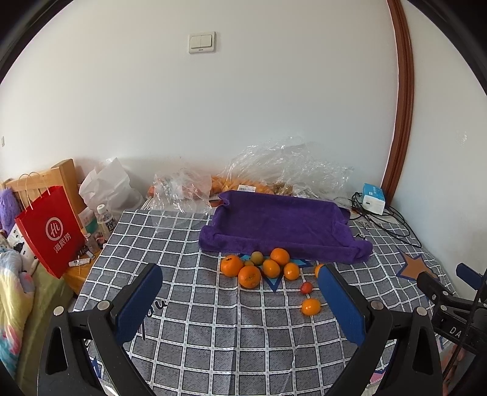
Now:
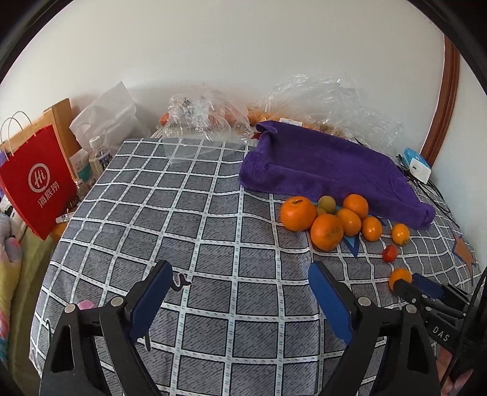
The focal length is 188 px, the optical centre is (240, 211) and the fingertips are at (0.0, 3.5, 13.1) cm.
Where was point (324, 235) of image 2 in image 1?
[244, 279]
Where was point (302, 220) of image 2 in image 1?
[232, 270]
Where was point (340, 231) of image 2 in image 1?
[257, 276]
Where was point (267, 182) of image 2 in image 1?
[216, 245]
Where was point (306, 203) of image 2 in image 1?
[235, 259]
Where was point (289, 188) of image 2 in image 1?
[232, 248]
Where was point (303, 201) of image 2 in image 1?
[232, 259]
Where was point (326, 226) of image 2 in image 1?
[245, 274]
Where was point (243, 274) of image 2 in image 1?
[195, 301]
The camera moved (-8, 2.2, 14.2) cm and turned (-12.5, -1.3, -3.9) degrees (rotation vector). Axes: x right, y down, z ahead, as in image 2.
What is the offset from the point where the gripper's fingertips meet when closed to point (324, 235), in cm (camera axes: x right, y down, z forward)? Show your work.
Match in image 1: (244, 279)
Lens distortion: too large to triangulate
Depth ~ 18.2 cm
Right of the camera ~ 8.8 cm
Down from the camera ~ 2.5 cm
Offset = (right, down, depth) - fingertips = (8.8, 2.5, 18.2) - (0.0, 3.5, 13.1) = (8.8, -1.0, 5.1) cm
Between the fingers? no
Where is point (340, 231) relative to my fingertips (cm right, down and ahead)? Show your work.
Match in image 1: (257, 276)
Lens distortion: too large to triangulate
Depth ~ 18.5 cm
Right of the camera ~ 11.0 cm
Down from the camera ~ 2.1 cm
Offset = (right, down, depth) - fingertips = (11.0, 2.1, 18.5) - (0.0, 3.5, 13.1) = (11.0, -1.4, 5.4) cm
Between the fingers? no
